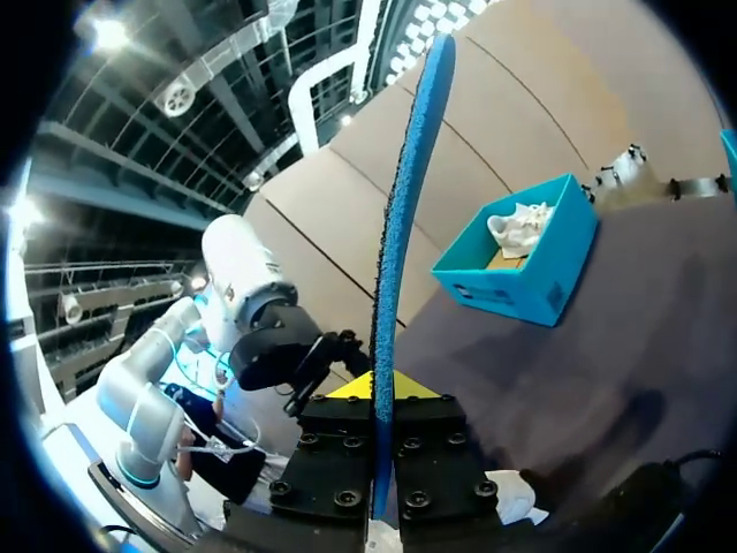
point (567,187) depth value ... 35.6cm
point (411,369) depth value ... 65.5cm
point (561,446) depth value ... 19.6cm
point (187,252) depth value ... 497.4cm
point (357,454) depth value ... 6.2cm
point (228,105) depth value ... 294.7cm
